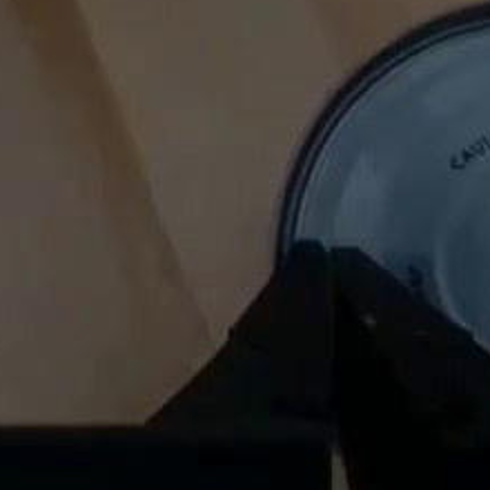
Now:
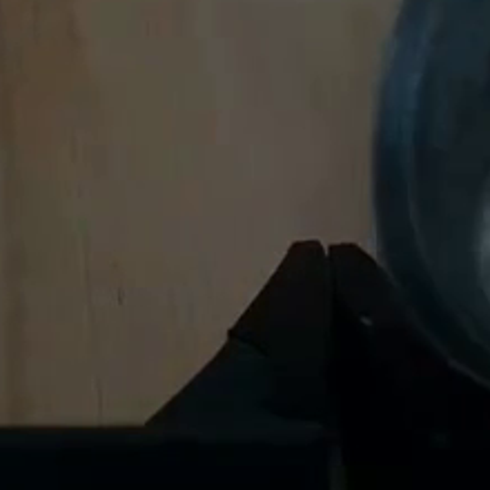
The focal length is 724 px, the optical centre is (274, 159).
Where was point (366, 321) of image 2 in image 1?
on the gripper
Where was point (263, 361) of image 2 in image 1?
on the gripper
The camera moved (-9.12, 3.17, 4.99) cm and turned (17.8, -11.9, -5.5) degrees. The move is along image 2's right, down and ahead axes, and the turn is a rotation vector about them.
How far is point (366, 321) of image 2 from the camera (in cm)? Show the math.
Match in image 1: it moves with the camera, so can't triangulate
Estimated depth ≈ 8.0 cm
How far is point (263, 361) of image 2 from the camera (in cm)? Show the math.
Match in image 1: it moves with the camera, so can't triangulate
Estimated depth ≈ 6.9 cm
